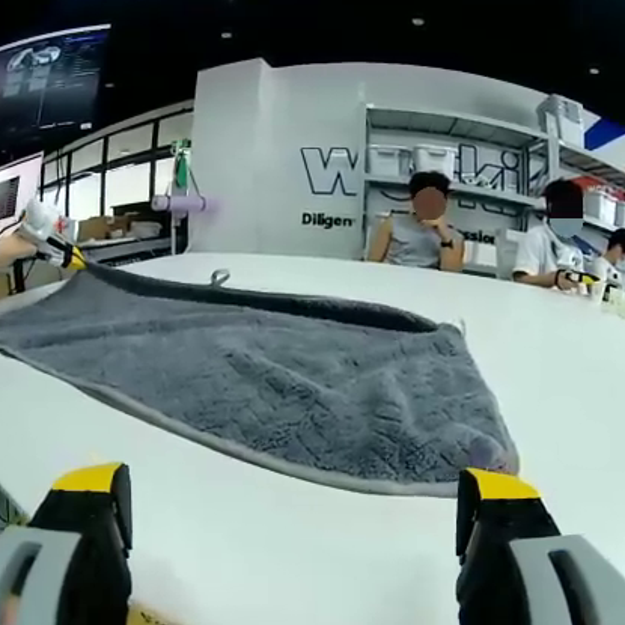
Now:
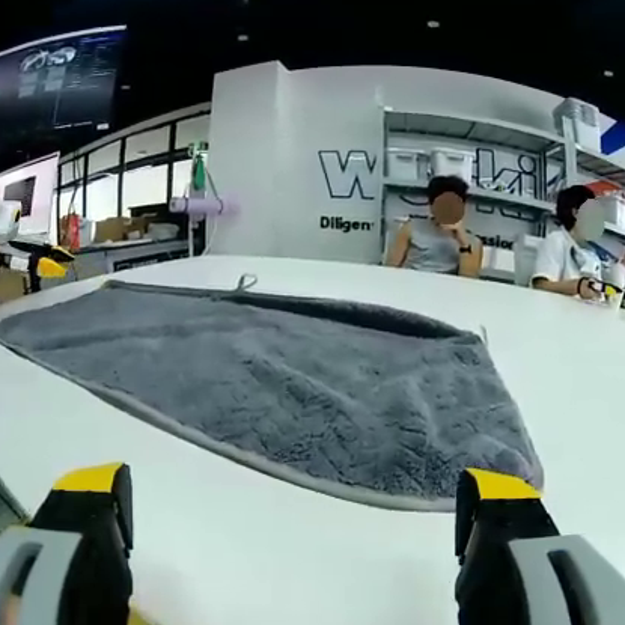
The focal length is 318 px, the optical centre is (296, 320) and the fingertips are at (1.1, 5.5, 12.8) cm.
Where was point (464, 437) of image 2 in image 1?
[439, 424]
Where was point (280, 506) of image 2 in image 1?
[267, 497]
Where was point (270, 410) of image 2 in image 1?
[250, 401]
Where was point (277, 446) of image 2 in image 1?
[256, 434]
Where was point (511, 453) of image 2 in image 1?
[485, 439]
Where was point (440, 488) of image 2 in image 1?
[414, 473]
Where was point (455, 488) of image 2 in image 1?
[431, 475]
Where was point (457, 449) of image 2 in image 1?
[431, 436]
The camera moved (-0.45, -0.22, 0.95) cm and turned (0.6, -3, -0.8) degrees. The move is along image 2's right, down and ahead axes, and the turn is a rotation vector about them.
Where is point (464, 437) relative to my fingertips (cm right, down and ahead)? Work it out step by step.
Match in image 1: (439, 424)
Lens distortion: too large to triangulate
Depth ≈ 18.7 cm
Right of the camera ≈ 11.6 cm
Down from the camera ≈ 8.1 cm
Offset = (right, down, depth) − fingertips = (11.6, 8.1, 18.7) − (1.1, 5.5, 12.8) = (10.5, 2.6, 5.9) cm
Between the fingers? no
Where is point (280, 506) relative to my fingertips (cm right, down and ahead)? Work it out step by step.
Match in image 1: (267, 497)
Lens distortion: too large to triangulate
Depth ≈ 14.9 cm
Right of the camera ≈ -0.8 cm
Down from the camera ≈ 10.0 cm
Offset = (right, down, depth) − fingertips = (-0.8, 10.0, 14.9) − (1.1, 5.5, 12.8) = (-1.9, 4.5, 2.1) cm
Between the fingers? no
